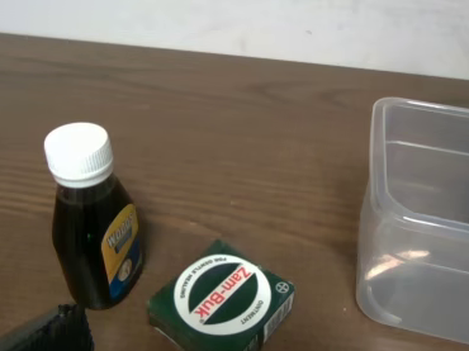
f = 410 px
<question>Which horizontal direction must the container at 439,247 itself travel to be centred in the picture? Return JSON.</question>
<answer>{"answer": "left"}</answer>
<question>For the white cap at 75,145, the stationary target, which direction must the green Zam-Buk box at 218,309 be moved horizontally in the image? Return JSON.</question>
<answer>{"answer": "left"}</answer>
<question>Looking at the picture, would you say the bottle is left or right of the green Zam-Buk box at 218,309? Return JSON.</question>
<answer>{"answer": "left"}</answer>
